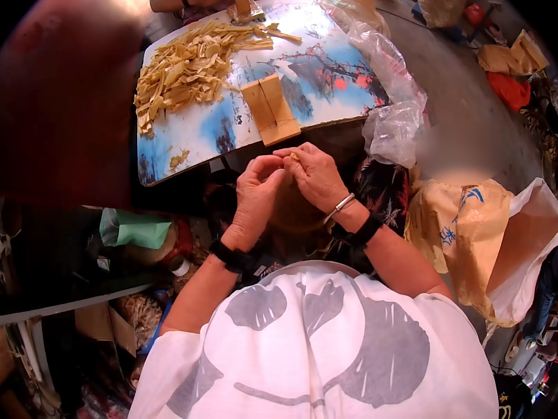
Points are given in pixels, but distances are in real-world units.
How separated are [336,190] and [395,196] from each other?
166 millimetres

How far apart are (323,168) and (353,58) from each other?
338 millimetres

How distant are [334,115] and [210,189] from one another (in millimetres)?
315

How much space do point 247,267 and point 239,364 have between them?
0.193 m

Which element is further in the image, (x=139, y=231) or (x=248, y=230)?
(x=139, y=231)

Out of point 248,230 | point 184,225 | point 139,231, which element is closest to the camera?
point 248,230

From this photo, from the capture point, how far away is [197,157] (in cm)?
41.3

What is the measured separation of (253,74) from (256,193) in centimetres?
30.8

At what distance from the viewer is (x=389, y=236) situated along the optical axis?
0.285m

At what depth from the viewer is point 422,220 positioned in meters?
0.583

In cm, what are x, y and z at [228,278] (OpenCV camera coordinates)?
(-7.6, 10.5, 30.9)

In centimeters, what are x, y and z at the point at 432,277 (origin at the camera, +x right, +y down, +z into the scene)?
(23.4, 9.7, 25.2)

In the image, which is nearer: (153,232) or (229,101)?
(229,101)

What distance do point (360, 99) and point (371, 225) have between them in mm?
276

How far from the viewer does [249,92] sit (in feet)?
1.193

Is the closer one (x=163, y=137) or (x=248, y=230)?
(x=248, y=230)

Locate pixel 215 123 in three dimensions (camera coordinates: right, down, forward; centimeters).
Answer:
(-13.1, -18.3, 41.7)

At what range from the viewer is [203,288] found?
0.291 meters

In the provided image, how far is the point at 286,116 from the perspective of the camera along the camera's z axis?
0.389 meters

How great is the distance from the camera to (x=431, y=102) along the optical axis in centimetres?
77.2

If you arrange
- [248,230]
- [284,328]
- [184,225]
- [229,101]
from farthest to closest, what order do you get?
[184,225] → [229,101] → [248,230] → [284,328]

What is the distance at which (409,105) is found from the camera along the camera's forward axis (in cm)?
31.3

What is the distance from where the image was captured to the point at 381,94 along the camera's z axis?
1.266ft
